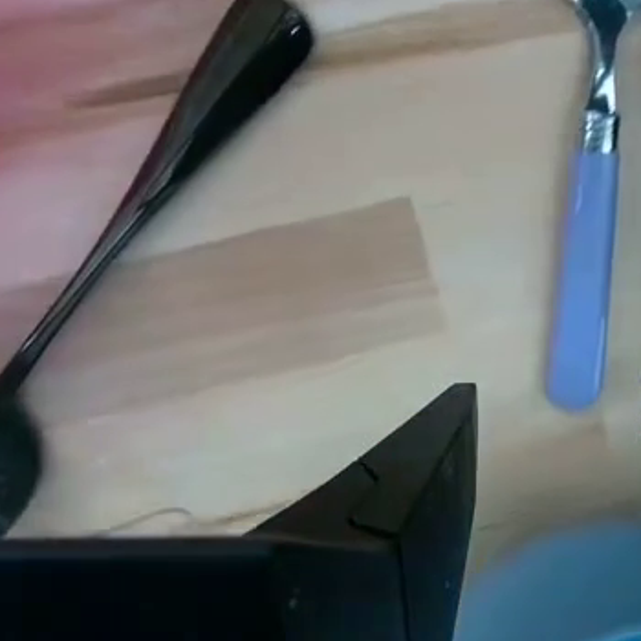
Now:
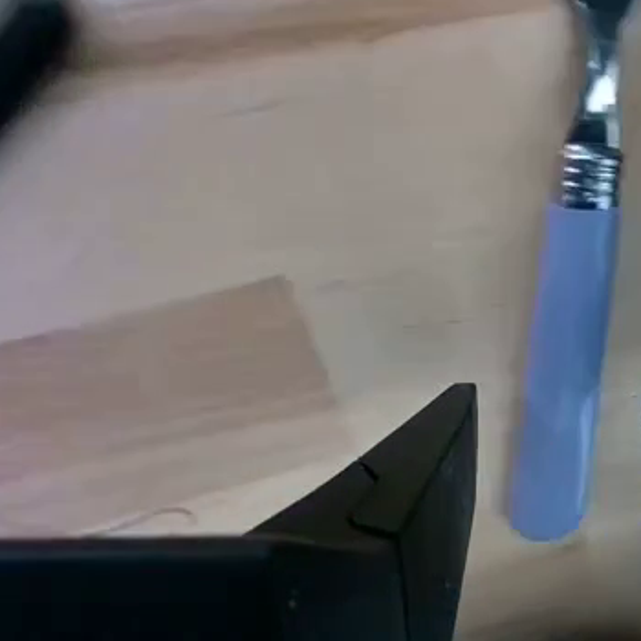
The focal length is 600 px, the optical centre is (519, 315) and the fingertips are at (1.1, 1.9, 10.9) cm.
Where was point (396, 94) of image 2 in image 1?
[482, 81]
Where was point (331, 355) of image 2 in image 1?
[435, 253]
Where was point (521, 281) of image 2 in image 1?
[557, 203]
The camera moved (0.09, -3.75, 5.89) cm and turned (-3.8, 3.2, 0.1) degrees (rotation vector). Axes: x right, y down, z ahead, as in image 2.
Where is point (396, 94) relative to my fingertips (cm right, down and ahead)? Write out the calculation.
In image 1: (482, 81)
Lens distortion: small
Without the rotation = (482, 81) rotated by (3.8, -3.2, -0.1) degrees = (446, 33)
Disparity in y = 33 − 94 = -61 px
Pixels from centre = 33 − 315 = -282 px
Depth = (focal length × move down − pixels from centre × move ahead) / disparity = (600 × (-3.75) − (-282) × 5.89) / (-61) = (-2250 − (-1660.98)) / (-61) = -589.02 / (-61) = 9.7 cm
Right of the camera = (x − centre x) × depth / focal length = (396 − 519) × 9.7 / 600 = -2.0 cm
Down from the camera = (y − centre y) × depth / focal length = (94 − 315) × 9.7 / 600 = -3.6 cm
Offset = (right, down, depth) − fingertips = (-2.0, -3.6, 9.7) − (1.1, 1.9, 10.9) = (-3.1, -5.5, -1.2) cm
Between the fingers? no
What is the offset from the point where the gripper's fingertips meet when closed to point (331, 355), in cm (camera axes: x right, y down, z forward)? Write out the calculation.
In image 1: (435, 253)
Lens distortion: small
Without the rotation = (435, 253) rotated by (3.8, -3.2, -0.1) degrees = (399, 212)
Disparity in y = 212 − 355 = -143 px
Pixels from centre = 212 − 315 = -103 px
Depth = (focal length × move down − pixels from centre × move ahead) / disparity = (600 × (-3.75) − (-103) × 5.89) / (-143) = (-2250 − (-606.67)) / (-143) = -1643.33 / (-143) = 11.5 cm
Right of the camera = (x − centre x) × depth / focal length = (331 − 519) × 11.5 / 600 = -3.6 cm
Down from the camera = (y − centre y) × depth / focal length = (355 − 315) × 11.5 / 600 = 0.8 cm
Offset = (right, down, depth) − fingertips = (-3.6, 0.8, 11.5) − (1.1, 1.9, 10.9) = (-4.7, -1.1, 0.6) cm
Between the fingers? maybe
